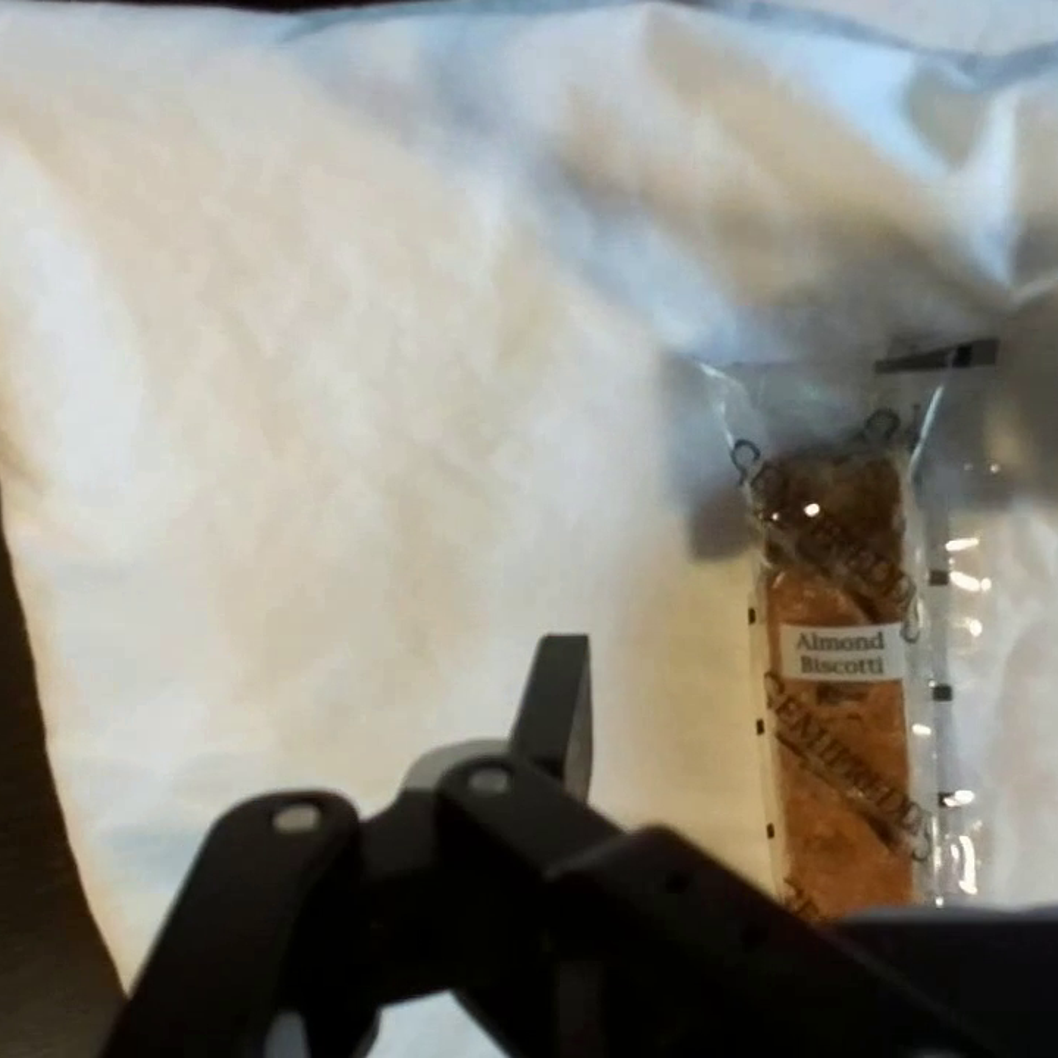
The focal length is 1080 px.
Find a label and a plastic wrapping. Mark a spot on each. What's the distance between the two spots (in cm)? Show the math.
Label: pixel (857, 651), depth ≈ 17.9 cm
Plastic wrapping: pixel (825, 420), depth ≈ 18.2 cm
Difference in the image plane ≈ 3.9 cm
Depth difference = 18.2 - 17.9 = 0.3 cm
Straight-line distance = √(difference in the image plane² + depth difference²) = √(3.9² + 0.3²) = 3.9 cm
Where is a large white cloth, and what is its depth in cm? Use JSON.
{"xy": [360, 244], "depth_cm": 17.4}
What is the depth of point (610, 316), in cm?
17.8
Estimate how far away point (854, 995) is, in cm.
7.6
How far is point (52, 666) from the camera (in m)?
0.203
